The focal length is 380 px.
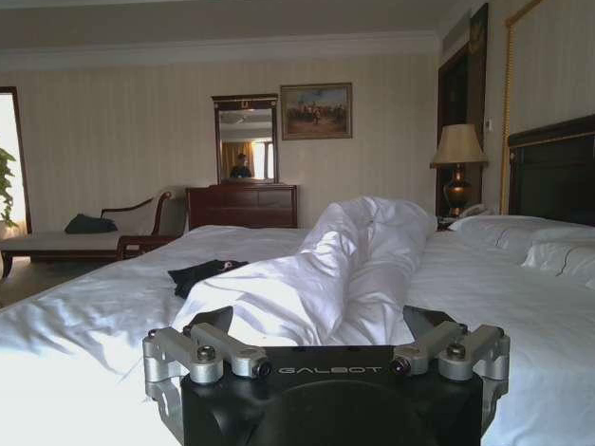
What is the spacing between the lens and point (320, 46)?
13.278ft

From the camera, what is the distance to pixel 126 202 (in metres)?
4.340

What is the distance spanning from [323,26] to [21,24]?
9.433 feet

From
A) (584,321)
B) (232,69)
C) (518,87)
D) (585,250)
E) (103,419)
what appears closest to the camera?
(103,419)

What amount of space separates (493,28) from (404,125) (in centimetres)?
141.7

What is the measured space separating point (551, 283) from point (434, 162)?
1.895 m

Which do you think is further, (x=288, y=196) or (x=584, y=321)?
(x=288, y=196)

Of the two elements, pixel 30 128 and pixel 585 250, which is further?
pixel 30 128

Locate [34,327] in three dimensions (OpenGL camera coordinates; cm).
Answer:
(-58.5, -23.4, -82.3)

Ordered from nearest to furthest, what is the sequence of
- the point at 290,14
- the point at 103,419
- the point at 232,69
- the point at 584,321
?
the point at 103,419 → the point at 584,321 → the point at 290,14 → the point at 232,69

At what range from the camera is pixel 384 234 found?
1.111 metres

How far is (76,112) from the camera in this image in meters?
4.259

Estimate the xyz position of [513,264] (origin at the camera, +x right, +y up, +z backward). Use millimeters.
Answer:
(846, -162, -1448)

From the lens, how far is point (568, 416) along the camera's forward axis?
2.267ft

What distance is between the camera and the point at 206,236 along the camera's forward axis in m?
2.027

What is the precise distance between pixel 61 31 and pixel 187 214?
2.172 metres

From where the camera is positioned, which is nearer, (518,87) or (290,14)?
(518,87)

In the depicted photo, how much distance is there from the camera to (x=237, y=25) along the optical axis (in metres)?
3.695

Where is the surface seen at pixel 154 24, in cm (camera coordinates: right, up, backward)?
(-138.5, 192.2, -362.0)

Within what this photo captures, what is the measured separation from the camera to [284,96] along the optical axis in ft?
13.509

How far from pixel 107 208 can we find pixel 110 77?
147.8 centimetres

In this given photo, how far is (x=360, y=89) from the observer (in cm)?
407.6

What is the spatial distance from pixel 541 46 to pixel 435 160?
3.232 ft
